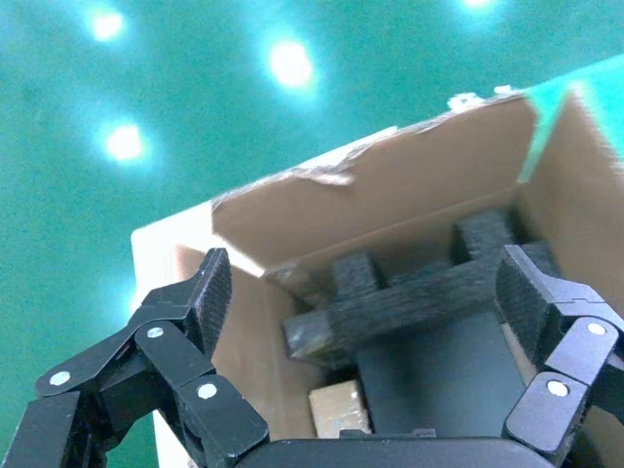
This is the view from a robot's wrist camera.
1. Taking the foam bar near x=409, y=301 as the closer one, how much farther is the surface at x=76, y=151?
about 23.4 centimetres
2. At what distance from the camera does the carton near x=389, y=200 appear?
about 33.2 centimetres
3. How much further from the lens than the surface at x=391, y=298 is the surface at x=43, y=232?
about 21.5 centimetres
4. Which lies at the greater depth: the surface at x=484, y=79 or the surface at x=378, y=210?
the surface at x=484, y=79
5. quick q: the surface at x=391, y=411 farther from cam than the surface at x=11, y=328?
no
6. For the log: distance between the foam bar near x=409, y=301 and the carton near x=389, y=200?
about 8.7 centimetres
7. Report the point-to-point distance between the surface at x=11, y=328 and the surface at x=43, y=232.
about 12.5 centimetres
